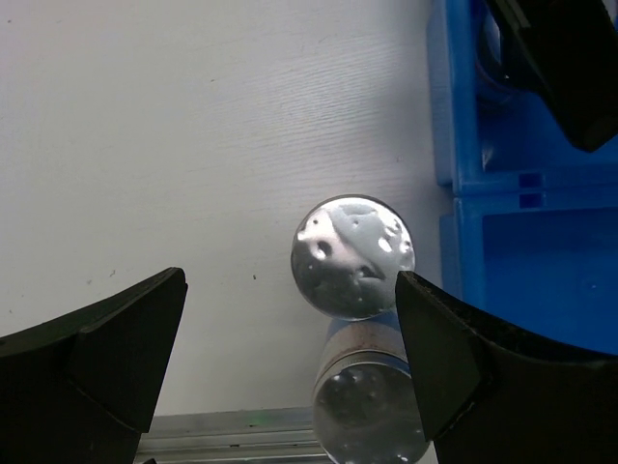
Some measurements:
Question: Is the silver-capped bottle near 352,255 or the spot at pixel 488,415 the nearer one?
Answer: I'd say the spot at pixel 488,415.

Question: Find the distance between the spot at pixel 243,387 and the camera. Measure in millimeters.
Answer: Depth: 341 millimeters.

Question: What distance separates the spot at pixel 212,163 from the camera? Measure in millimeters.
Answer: Close to 331 millimeters.

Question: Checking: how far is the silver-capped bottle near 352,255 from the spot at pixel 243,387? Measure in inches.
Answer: Straight line: 8.9 inches.

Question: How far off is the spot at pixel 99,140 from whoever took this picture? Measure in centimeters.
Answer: 34.5 centimeters from the camera.

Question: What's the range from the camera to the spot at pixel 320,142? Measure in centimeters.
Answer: The depth is 31.7 centimeters.

